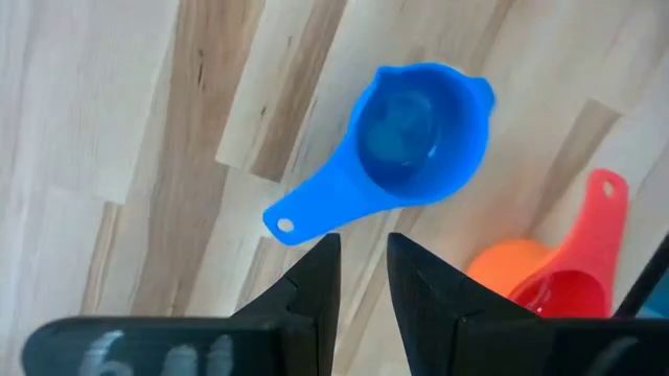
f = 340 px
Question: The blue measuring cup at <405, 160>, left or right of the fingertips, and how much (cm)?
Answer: Looks like 3 cm right.

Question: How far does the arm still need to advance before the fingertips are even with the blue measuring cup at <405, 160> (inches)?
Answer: 5 in ahead.

